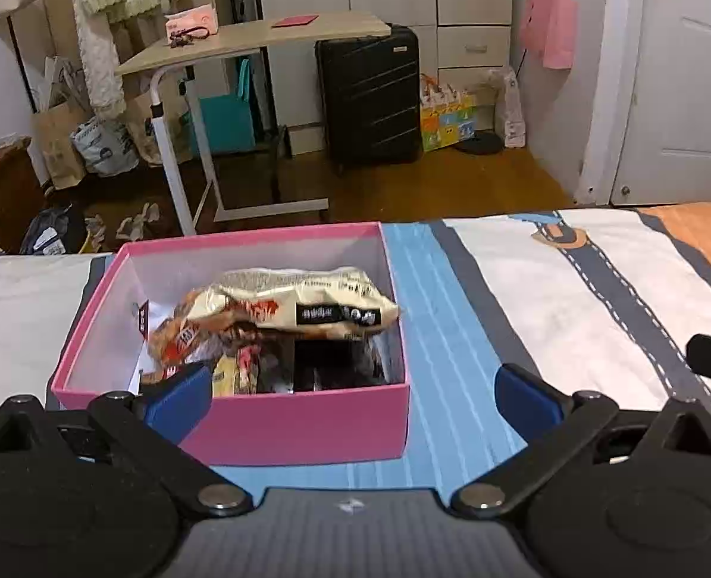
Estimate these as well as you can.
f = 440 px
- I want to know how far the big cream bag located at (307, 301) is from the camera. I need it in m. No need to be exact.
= 0.34
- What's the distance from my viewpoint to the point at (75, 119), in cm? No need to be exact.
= 132
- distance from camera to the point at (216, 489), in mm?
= 64
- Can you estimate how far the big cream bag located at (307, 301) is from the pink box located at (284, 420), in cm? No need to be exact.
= 9
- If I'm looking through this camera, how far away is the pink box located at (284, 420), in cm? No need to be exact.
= 32
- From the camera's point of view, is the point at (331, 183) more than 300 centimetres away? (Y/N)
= N.
